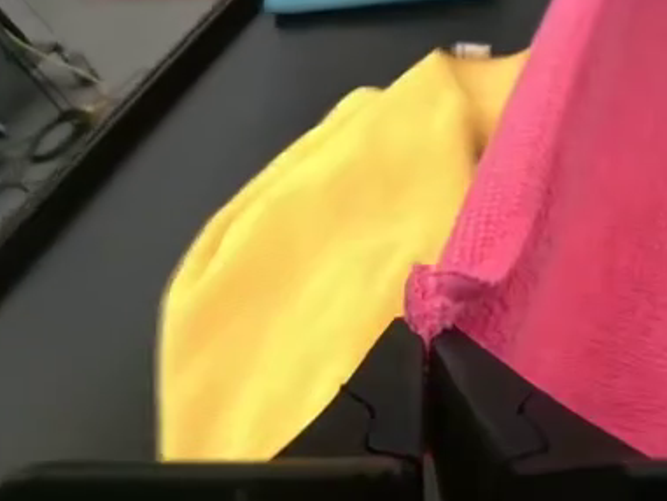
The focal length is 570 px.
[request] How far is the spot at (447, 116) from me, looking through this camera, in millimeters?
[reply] 312 millimeters.
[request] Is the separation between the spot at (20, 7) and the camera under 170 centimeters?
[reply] No.
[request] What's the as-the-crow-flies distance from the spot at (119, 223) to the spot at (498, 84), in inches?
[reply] 10.5 inches.
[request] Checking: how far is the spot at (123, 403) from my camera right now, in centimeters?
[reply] 29.9 centimeters.
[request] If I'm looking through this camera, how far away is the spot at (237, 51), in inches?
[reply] 19.9 inches.
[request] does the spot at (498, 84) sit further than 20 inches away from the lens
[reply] No.
